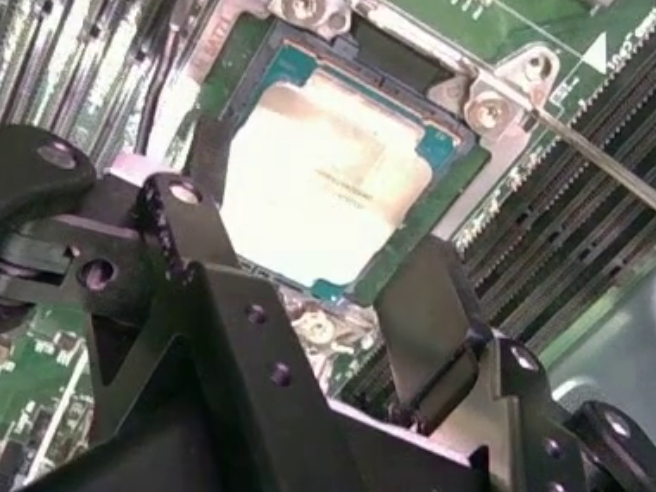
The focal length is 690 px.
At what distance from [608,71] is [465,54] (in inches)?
1.29

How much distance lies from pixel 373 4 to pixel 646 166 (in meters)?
0.076

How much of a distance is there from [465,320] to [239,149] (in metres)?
0.062

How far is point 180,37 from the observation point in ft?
0.469

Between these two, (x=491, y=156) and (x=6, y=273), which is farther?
(x=491, y=156)

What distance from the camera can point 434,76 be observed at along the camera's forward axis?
5.86 inches

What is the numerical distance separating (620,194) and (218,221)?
0.357 feet

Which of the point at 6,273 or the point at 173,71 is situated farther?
the point at 173,71

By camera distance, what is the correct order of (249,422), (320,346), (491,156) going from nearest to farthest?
1. (249,422)
2. (491,156)
3. (320,346)

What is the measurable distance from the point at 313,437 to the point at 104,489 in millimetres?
21

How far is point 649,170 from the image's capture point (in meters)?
0.164

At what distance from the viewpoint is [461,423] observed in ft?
0.358

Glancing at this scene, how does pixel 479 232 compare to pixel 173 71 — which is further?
pixel 479 232

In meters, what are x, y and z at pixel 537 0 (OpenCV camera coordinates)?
(0.043, -0.051, 0.145)

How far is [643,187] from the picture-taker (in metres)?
0.149

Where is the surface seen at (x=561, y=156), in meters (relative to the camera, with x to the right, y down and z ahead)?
(0.053, -0.021, 0.161)

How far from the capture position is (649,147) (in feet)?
0.533

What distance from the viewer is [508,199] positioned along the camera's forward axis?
0.171m

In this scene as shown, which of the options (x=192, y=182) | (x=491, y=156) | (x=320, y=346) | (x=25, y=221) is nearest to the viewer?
(x=25, y=221)

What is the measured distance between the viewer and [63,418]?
204 millimetres

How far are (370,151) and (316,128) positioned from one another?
0.043 feet

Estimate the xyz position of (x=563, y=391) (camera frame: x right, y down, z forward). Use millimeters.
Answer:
(65, 41, 196)

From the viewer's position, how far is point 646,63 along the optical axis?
5.90 inches
